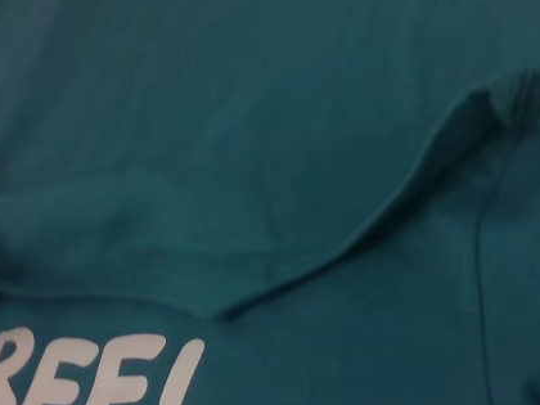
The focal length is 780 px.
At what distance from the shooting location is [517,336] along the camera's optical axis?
287 millimetres

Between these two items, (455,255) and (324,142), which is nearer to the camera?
(455,255)

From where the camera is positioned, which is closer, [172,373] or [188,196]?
[172,373]

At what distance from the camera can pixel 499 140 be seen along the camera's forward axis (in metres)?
0.337

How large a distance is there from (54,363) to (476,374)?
0.712 feet

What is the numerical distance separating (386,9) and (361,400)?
232mm

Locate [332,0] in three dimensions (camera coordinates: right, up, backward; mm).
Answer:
(37, 121, -468)

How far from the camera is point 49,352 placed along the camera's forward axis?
40.6 centimetres

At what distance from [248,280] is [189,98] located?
153 mm

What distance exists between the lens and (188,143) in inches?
17.85

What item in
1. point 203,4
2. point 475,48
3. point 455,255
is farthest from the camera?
point 203,4

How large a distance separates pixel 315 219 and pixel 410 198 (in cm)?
4.9

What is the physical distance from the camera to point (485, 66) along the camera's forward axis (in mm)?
378

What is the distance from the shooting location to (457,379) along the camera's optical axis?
0.947 feet

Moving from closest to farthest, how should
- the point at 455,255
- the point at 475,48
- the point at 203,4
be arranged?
the point at 455,255, the point at 475,48, the point at 203,4

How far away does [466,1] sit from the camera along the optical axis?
0.412 meters

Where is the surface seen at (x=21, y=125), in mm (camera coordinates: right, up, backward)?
(-168, 52, -549)

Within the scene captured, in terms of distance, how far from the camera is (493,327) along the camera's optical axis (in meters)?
0.294

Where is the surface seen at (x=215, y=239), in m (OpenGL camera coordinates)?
(-0.028, -0.019, -0.397)

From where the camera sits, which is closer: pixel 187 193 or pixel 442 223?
pixel 442 223

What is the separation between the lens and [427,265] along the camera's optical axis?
1.070ft

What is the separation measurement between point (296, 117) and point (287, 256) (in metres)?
0.091

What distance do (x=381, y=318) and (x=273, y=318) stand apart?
2.07 inches
